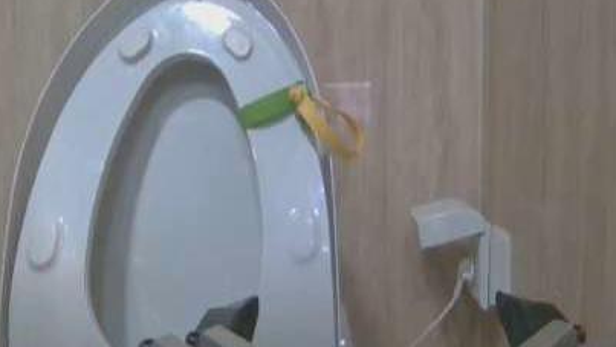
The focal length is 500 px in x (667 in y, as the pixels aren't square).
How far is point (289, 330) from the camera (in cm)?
56.8
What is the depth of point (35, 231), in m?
0.559
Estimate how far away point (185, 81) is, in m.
0.640
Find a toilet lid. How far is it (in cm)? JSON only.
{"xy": [158, 213], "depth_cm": 63.3}
